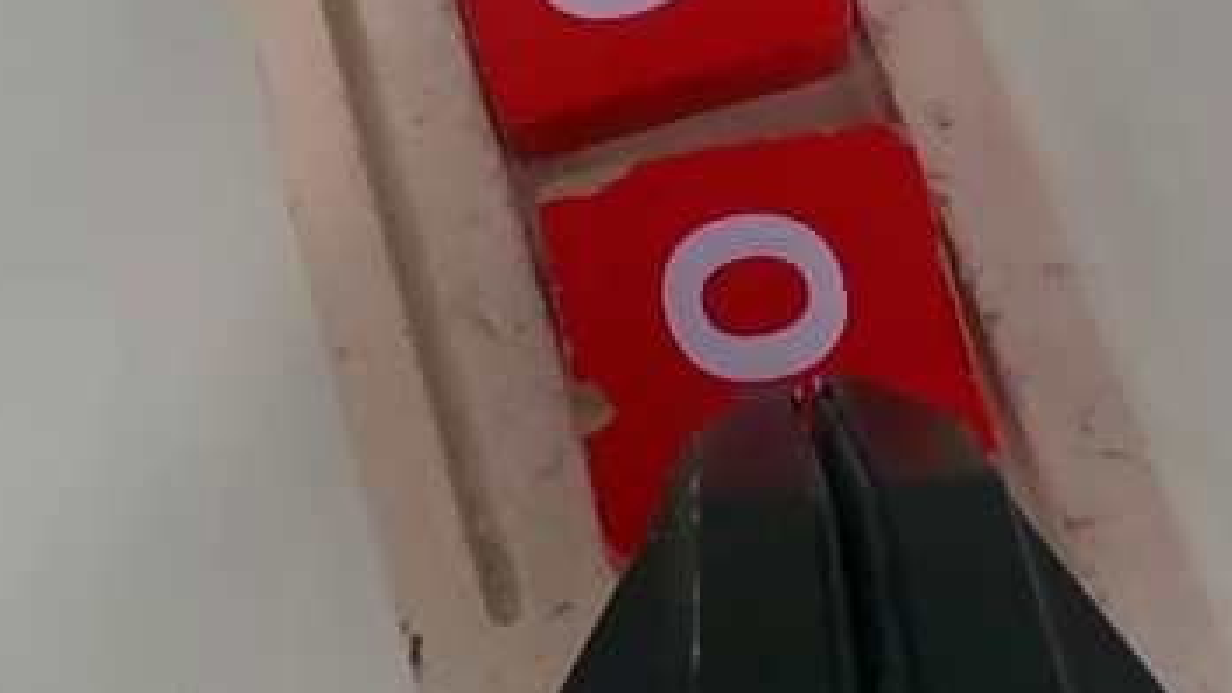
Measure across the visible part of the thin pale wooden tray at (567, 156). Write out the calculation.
Actual span ≈ 6.0 cm
Opposite edges: (299, 226), (980, 49)
Apparent span = sqrt((980 - 299)^2 + (226 - 49)^2) = 704 px
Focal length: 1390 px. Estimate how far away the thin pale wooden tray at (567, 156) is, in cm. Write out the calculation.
Depth = focal length * actual span / apparent span = 1390 * 6.0 / 704 = 11.8 cm
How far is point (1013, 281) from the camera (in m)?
0.113
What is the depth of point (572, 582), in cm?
10.6
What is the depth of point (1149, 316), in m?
0.125
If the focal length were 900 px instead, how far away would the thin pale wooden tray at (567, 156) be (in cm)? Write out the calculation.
Depth = focal length * actual span / apparent span = 900 * 6.0 / 704 = 7.7 cm
